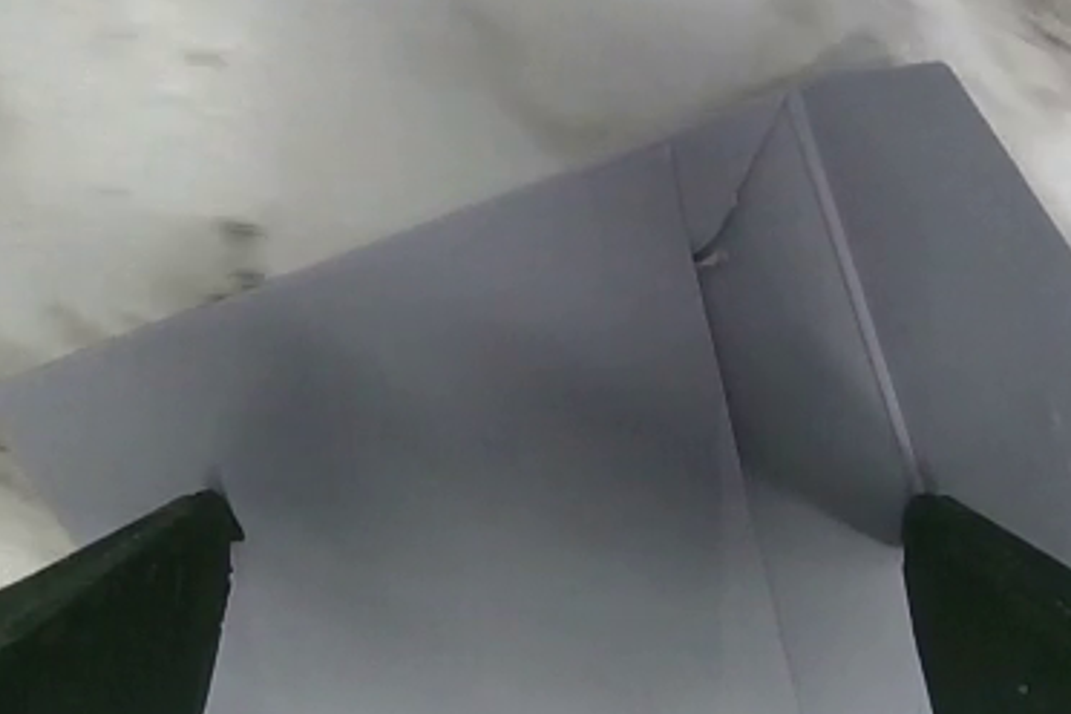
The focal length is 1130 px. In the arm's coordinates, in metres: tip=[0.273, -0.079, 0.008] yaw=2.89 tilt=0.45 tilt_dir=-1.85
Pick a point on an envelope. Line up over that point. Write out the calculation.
Envelope: pixel (568, 459)
Going straight down, the gripper lands at: (569, 522)
Error right in the image ~ 0.000 m
Error up in the image ~ 0.011 m
Image right, in the arm's axes = (cos(yaw), sin(yaw)) = (cos(2.89), sin(2.89)) = (-0.969, 0.249)
Image up, in the arm's axes = (-sin(yaw), cos(yaw)) = (-0.249, -0.969)
Move = error right * image right + error up * image up = 0.000 * (-0.969, 0.249) + 0.011 * (-0.249, -0.969) = (-0.003, -0.011) m
Target = tip + move = (0.273, -0.079) + (-0.003, -0.011) = (0.270, -0.090) m
Distance to move = sqrt((-0.003)**2 + (-0.011)**2) = 0.011 m
Lined up already (within 0.02 m)? 0.011 < 0.02, so yes
